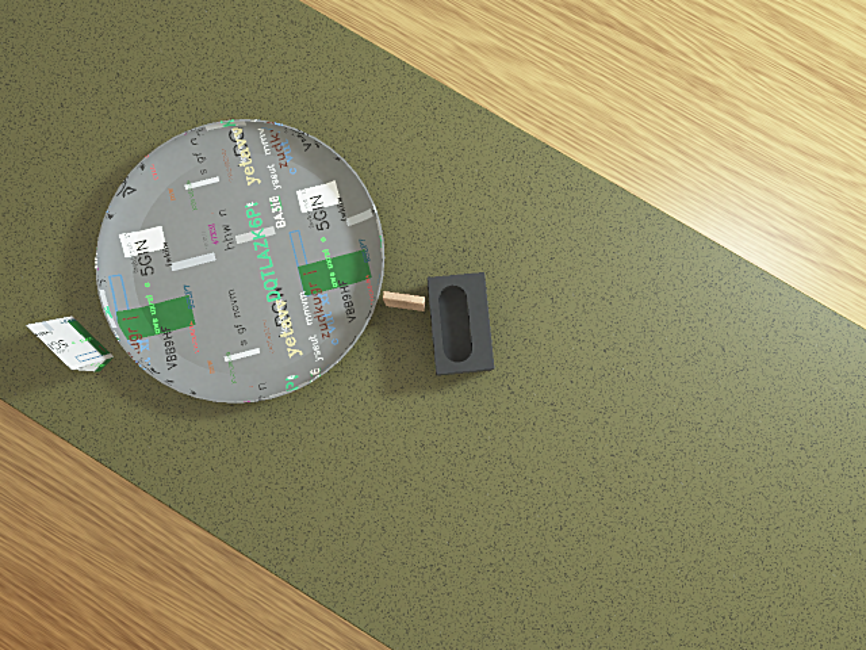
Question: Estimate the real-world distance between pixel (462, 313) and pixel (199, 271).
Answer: 10 inches.

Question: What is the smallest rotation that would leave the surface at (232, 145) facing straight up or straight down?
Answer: 22°.

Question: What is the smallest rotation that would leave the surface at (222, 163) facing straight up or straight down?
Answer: 1°.

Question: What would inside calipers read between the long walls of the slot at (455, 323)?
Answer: 1 inch.

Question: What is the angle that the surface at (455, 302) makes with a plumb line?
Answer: 90°.

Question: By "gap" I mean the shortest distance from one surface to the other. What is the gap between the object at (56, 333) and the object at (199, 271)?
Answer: 1 inch.

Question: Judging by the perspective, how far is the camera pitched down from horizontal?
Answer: 83°.

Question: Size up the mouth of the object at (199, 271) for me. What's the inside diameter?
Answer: 11 inches.

